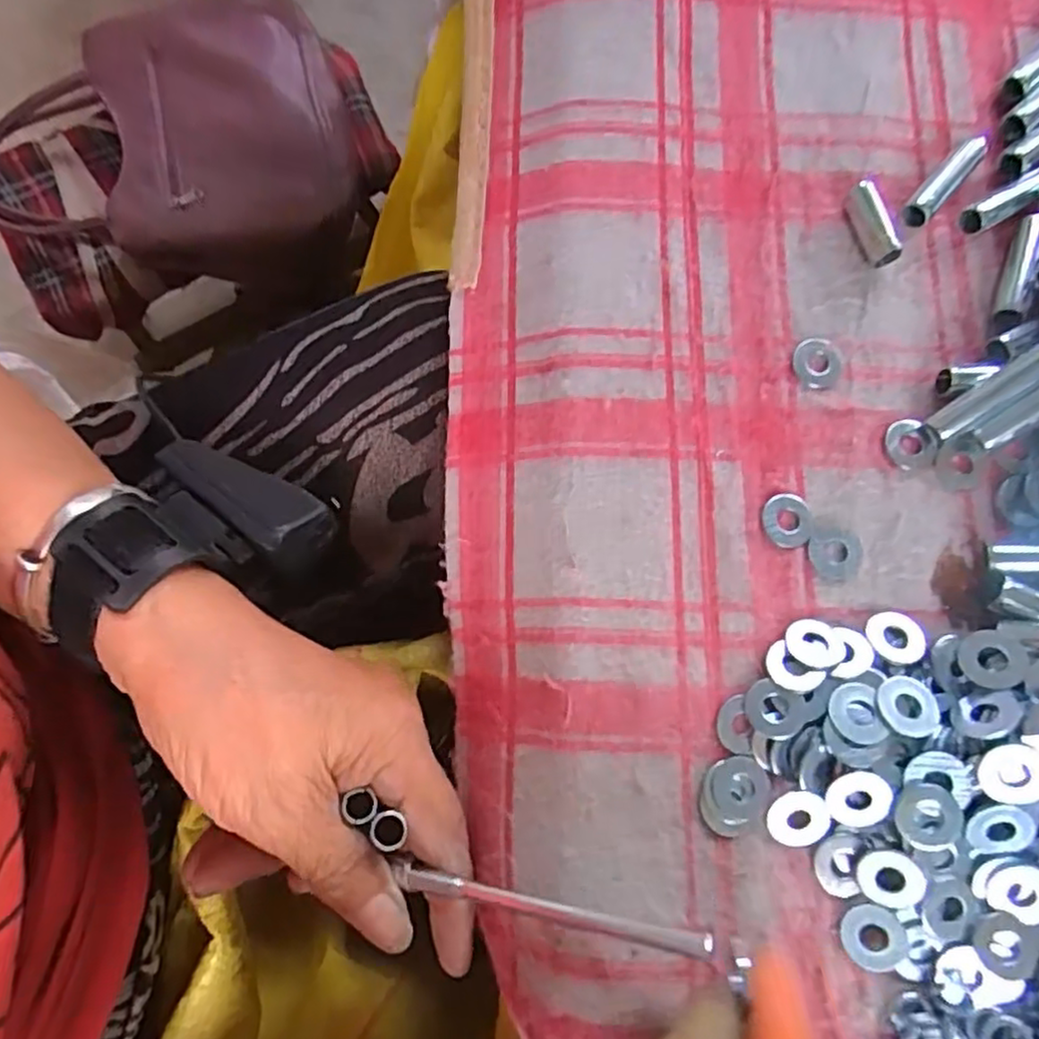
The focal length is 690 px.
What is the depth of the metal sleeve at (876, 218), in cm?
25.7
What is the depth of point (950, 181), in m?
0.259
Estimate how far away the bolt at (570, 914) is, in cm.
20.9
